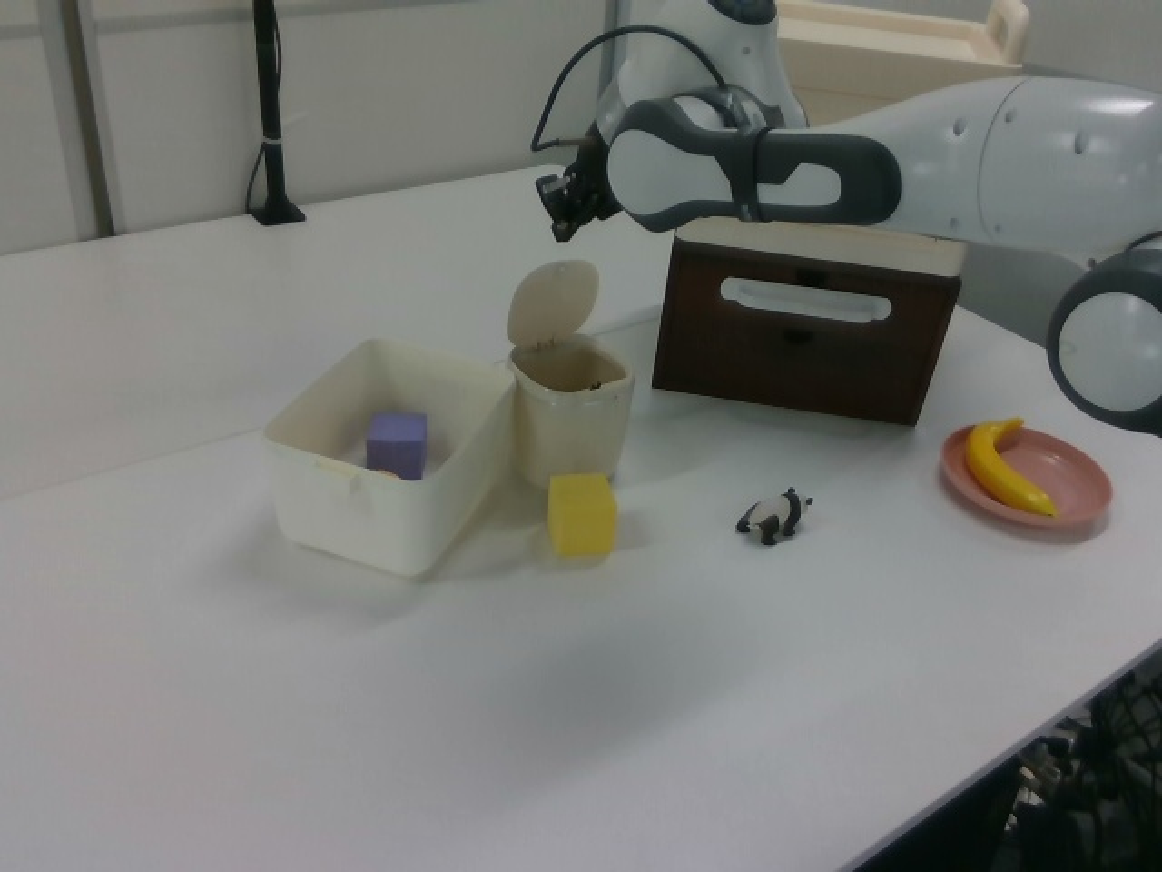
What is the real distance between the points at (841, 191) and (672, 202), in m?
0.14
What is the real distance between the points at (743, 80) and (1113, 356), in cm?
40.4
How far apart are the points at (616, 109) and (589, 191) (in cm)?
11.9
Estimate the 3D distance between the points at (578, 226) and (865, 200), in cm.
45.8
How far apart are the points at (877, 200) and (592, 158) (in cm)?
36.6
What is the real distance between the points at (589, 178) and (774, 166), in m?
0.31
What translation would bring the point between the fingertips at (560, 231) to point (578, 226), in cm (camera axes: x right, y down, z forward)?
1.9, -0.1, -2.5
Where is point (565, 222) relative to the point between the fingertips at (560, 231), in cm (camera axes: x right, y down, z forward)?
0.6, -0.3, -3.4
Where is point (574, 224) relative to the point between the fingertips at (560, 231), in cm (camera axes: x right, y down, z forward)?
1.6, -0.2, -3.2
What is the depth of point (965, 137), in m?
0.71
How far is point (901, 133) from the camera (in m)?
0.73
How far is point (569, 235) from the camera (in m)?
1.17
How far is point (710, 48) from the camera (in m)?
0.88
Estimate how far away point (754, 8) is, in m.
0.87
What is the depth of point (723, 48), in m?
0.88
